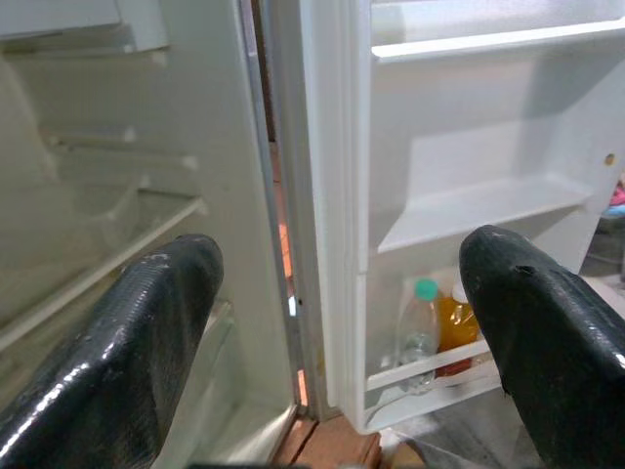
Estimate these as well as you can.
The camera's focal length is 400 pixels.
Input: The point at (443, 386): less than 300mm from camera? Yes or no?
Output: No
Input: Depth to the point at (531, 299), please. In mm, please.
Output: 71mm
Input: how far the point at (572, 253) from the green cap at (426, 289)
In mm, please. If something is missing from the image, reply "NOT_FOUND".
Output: 216mm
